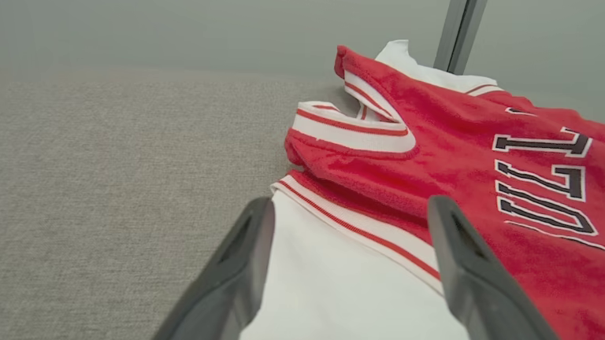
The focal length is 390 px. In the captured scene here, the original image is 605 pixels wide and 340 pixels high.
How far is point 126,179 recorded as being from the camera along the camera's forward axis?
0.240 m

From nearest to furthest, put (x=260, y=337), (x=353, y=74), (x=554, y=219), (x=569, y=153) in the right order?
(x=260, y=337) → (x=554, y=219) → (x=569, y=153) → (x=353, y=74)

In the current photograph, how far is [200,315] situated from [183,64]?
660 millimetres

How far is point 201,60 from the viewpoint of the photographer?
67.3 cm

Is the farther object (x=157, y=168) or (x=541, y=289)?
(x=157, y=168)

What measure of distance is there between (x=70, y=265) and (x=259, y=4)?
0.526m

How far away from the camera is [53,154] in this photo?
25.8 centimetres

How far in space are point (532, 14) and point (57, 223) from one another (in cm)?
73.7

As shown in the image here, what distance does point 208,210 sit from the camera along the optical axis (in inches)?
8.63

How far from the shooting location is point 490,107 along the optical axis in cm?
26.9

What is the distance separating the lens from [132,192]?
231 mm

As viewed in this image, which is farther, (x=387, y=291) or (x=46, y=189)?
(x=46, y=189)

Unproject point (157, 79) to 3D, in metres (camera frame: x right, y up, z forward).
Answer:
(-0.128, 0.080, 0.367)

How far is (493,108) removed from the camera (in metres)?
0.268

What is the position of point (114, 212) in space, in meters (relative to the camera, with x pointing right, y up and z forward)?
(-0.096, -0.022, 0.218)

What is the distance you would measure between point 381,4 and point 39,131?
51.4 cm

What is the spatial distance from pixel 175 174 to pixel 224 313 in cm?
18.1

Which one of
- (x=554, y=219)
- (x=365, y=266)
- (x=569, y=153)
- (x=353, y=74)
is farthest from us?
(x=353, y=74)

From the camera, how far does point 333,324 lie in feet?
0.541

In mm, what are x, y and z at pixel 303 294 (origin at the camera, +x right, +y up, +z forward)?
(1, -55, 175)

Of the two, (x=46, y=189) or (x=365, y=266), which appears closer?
(x=365, y=266)

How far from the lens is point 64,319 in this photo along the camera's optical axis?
17.0 centimetres

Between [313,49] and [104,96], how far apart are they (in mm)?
404
